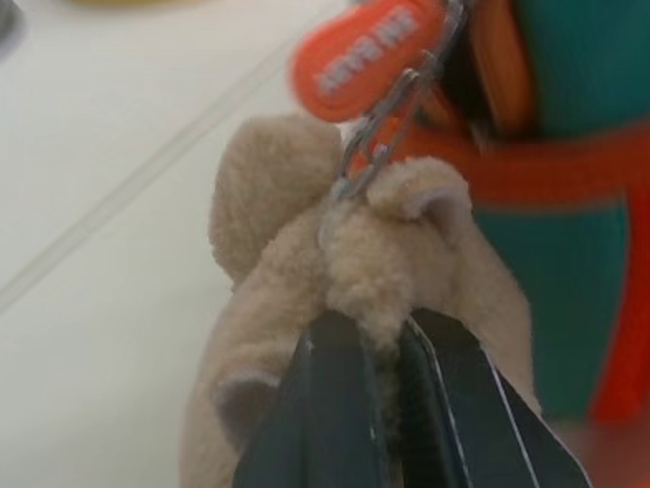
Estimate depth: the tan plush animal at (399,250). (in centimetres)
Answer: ~9.6 cm
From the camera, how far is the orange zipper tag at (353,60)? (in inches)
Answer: ~3.9 in
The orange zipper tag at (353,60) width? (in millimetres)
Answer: ~13 mm
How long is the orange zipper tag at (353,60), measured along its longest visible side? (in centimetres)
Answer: ~2.7 cm
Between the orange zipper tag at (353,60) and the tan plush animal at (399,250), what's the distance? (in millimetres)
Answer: ~30 mm
